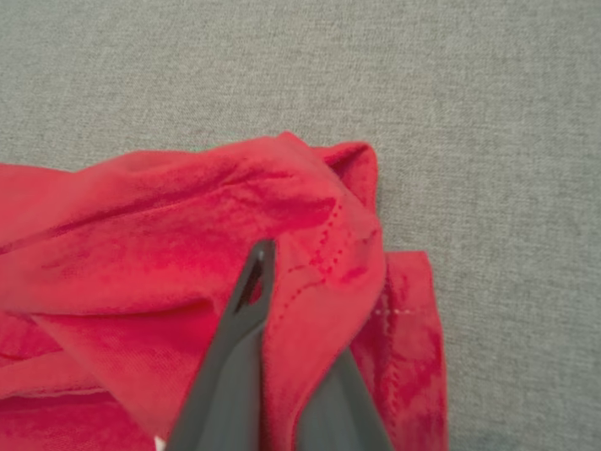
Query: Give me the depth of the point at [583, 347].
Result: Its depth is about 128 mm.
Query: Which is at less depth: the point at [170, 18] or the point at [82, 300]?
Result: The point at [82, 300].
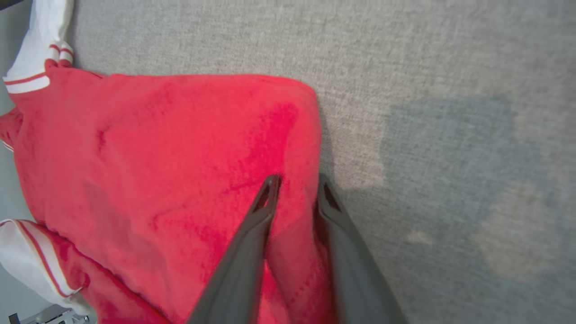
Query: Give me the depth of the point at [255, 19].
Result: Its depth is about 105 mm.
Query: Which is at less depth: the point at [399, 176] or the point at [82, 79]?
Result: The point at [399, 176].
